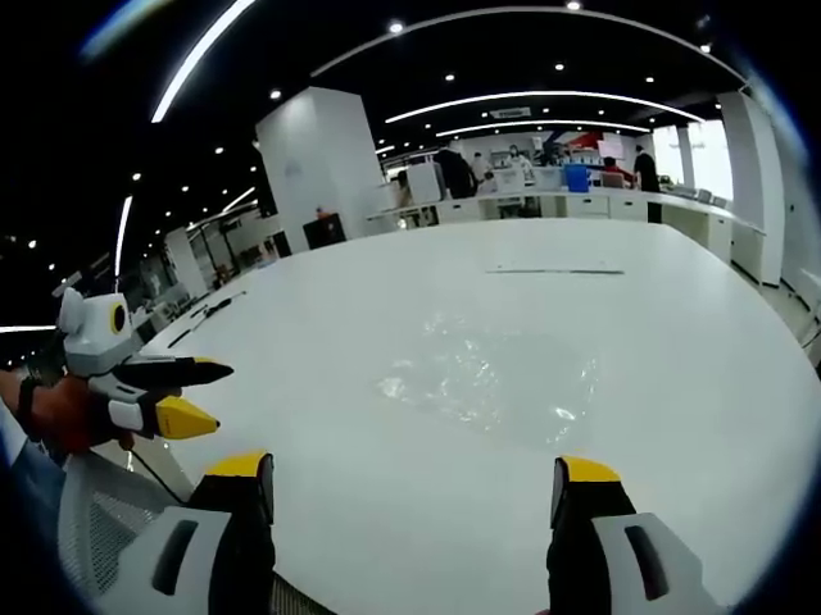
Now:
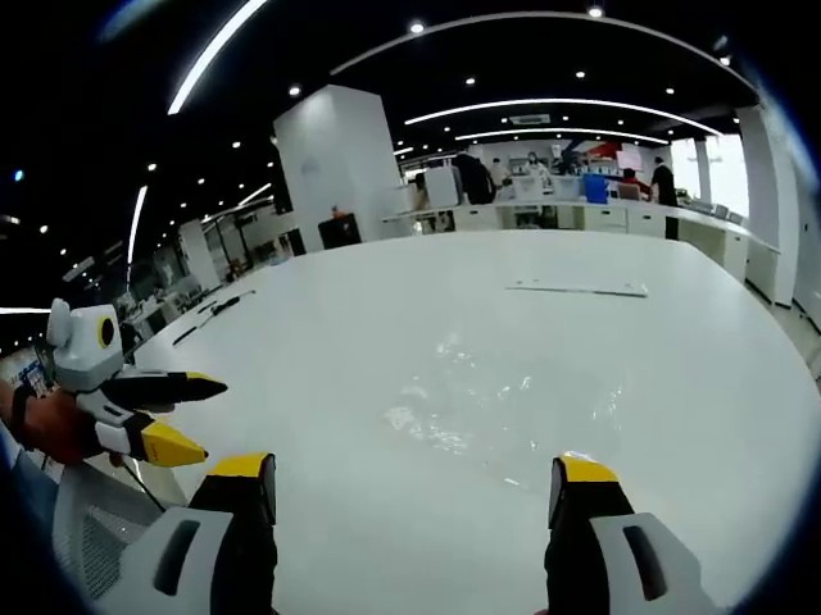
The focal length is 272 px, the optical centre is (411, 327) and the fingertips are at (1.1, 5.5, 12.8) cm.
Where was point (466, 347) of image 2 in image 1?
[450, 325]
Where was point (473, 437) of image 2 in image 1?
[461, 403]
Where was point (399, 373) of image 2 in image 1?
[389, 351]
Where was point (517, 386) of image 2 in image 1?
[500, 358]
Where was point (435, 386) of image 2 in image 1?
[422, 360]
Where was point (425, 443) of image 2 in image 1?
[416, 410]
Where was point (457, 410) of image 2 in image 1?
[444, 380]
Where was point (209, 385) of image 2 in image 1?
[216, 368]
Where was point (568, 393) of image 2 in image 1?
[548, 362]
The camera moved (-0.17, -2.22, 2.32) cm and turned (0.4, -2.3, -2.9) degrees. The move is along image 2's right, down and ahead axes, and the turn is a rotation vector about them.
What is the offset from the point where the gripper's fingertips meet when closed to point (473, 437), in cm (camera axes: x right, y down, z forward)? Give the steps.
In image 1: (461, 403)
Lens distortion: too large to triangulate
Depth ≈ 23.4 cm
Right of the camera ≈ 5.8 cm
Down from the camera ≈ 10.3 cm
From the fingertips = (right, down, depth) − fingertips = (5.8, 10.3, 23.4) − (1.1, 5.5, 12.8) = (4.7, 4.8, 10.6) cm
Between the fingers? no
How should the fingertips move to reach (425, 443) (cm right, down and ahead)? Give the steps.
In image 1: (416, 410)
Lens distortion: too large to triangulate
Depth ≈ 23.9 cm
Right of the camera ≈ 1.3 cm
Down from the camera ≈ 11.0 cm
From the fingertips = (right, down, depth) − fingertips = (1.3, 11.0, 23.9) − (1.1, 5.5, 12.8) = (0.2, 5.5, 11.1) cm
Between the fingers? no
